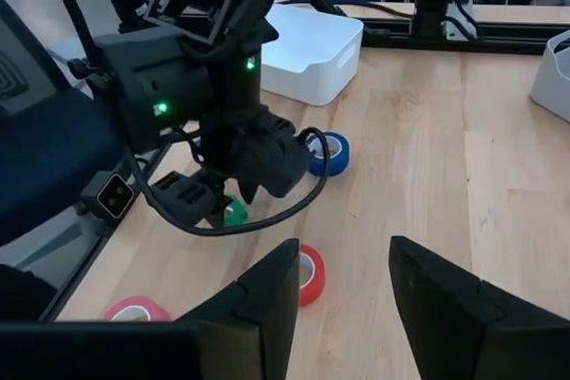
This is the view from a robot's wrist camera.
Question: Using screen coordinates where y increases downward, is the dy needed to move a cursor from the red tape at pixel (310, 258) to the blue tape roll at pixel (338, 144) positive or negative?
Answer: negative

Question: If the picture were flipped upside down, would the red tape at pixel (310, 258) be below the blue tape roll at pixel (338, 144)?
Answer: no

